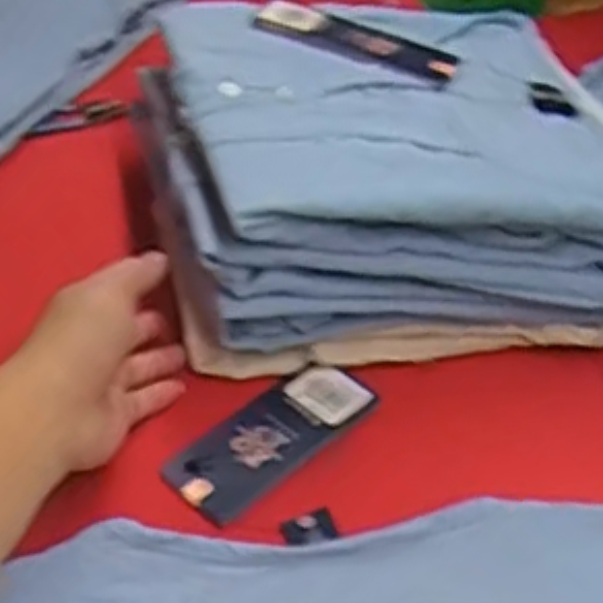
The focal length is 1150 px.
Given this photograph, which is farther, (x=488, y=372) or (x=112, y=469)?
(x=488, y=372)

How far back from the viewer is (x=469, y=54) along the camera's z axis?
2.358ft

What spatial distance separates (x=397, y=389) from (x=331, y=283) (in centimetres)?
7.3

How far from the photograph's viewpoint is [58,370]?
47.3cm

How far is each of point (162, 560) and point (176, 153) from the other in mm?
219

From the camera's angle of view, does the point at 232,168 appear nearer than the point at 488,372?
Yes

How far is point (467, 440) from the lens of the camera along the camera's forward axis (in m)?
0.625

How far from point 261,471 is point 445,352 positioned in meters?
0.135

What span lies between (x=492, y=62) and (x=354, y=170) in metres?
0.180

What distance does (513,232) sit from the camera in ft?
1.991

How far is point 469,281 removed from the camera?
24.33 inches

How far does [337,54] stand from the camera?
674 mm

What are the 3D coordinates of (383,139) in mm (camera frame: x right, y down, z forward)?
(41, -81, 606)

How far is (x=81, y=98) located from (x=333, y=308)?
0.962 ft

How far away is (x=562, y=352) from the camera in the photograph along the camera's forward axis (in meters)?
0.664

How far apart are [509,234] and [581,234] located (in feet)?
0.141

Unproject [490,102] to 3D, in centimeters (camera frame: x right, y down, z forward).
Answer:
(10.5, -11.1, 67.9)

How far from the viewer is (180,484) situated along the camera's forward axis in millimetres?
558

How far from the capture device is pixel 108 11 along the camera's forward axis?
817mm

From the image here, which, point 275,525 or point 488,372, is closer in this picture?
point 275,525

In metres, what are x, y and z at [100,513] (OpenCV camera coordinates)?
(-0.096, 0.101, 0.536)
